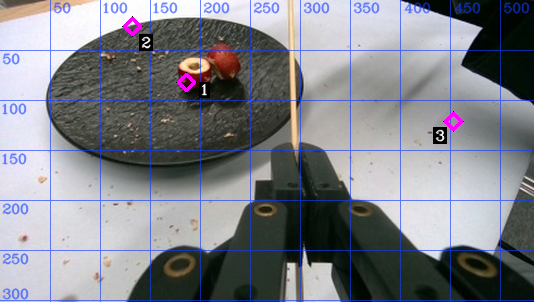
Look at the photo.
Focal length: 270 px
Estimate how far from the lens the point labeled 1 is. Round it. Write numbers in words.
Twenty-four centimetres
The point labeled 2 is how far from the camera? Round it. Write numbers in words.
Twenty-eight centimetres
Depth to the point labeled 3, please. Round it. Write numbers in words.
Twenty-five centimetres
